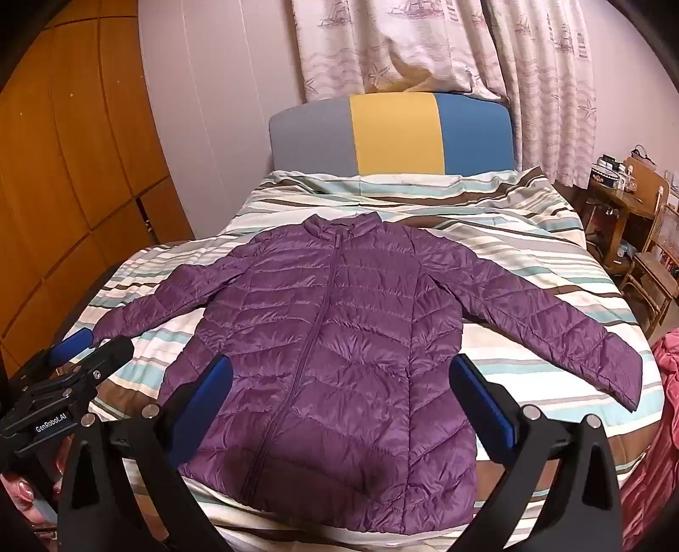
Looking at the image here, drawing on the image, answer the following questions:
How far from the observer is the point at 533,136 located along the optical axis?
0.867 meters

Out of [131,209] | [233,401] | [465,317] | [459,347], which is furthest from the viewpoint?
[131,209]

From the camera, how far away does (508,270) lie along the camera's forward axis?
44.6 centimetres

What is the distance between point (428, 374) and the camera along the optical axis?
314mm

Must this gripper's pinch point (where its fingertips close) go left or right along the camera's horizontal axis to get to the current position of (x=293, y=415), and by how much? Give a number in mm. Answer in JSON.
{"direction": "left", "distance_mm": 50}

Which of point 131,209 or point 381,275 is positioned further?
point 131,209

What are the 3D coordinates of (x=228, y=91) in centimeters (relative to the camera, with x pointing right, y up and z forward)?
(-64.5, 113.0, 112.1)

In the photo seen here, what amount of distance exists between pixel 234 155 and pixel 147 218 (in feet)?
2.283

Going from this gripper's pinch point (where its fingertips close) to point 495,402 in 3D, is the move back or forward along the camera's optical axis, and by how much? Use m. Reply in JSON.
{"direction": "back", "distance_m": 0.055}

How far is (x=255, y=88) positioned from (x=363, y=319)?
1448mm

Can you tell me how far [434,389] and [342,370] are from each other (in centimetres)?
12.3

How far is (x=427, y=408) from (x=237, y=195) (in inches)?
66.33

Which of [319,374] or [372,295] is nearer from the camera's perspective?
[319,374]

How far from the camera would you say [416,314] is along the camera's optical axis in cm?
39.5

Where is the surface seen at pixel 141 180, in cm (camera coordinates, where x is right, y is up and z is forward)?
(-126.0, 67.0, 122.9)

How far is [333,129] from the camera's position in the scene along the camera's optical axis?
99.7 centimetres

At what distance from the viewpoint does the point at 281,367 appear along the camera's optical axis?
1.069 ft

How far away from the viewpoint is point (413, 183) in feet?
3.331

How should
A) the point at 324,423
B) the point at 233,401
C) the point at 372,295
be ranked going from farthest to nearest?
the point at 372,295, the point at 233,401, the point at 324,423

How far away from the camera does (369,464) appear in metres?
0.224

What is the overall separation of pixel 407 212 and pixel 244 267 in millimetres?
487

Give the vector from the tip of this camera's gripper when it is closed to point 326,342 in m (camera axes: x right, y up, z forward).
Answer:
(-0.018, -0.044, 0.232)

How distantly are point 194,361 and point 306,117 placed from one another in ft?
3.536

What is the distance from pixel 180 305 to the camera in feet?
1.538

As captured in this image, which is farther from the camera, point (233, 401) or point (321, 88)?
point (321, 88)

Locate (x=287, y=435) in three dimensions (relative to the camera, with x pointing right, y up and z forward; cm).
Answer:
(-5.2, -15.5, 23.4)

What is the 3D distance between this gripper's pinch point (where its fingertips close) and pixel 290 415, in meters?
0.175
